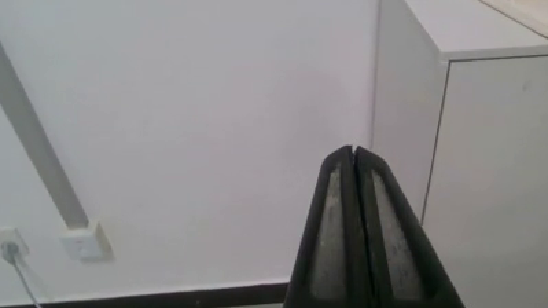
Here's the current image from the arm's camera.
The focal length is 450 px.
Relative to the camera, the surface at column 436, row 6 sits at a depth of 0.499 m.
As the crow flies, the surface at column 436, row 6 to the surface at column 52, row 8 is 0.515 m.
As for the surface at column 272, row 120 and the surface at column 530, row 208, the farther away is the surface at column 272, row 120.
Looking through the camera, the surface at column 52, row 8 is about 0.653 m away.
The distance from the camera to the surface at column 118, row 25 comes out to 0.669 m.
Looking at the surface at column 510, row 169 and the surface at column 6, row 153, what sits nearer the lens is the surface at column 510, row 169.
